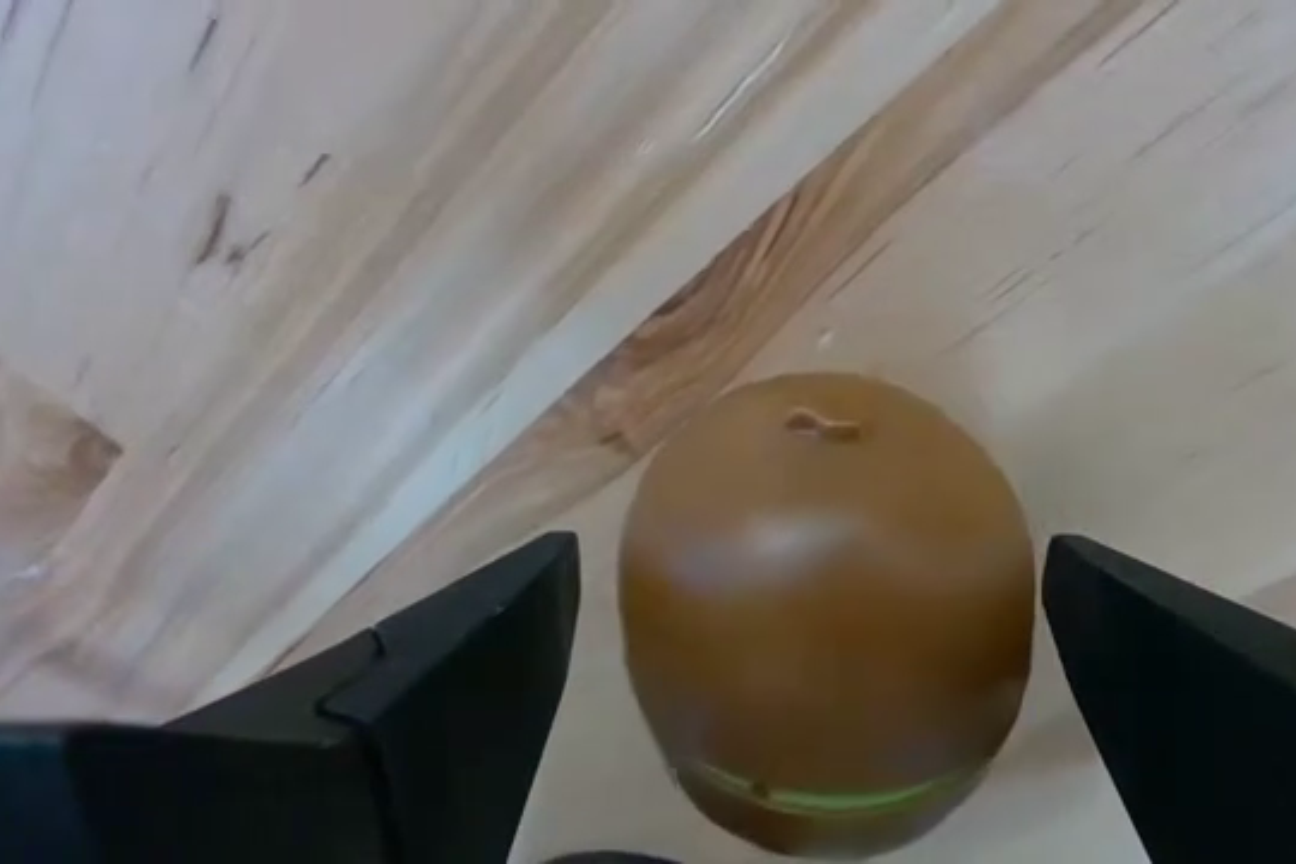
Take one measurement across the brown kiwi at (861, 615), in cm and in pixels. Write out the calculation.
Actual size: about 5.2 cm
Edges: (622, 615), (1033, 615)
Size in pixels = 1033 - 622 = 411 px
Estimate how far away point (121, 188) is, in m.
0.108
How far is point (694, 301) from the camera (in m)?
0.107
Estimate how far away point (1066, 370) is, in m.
0.108
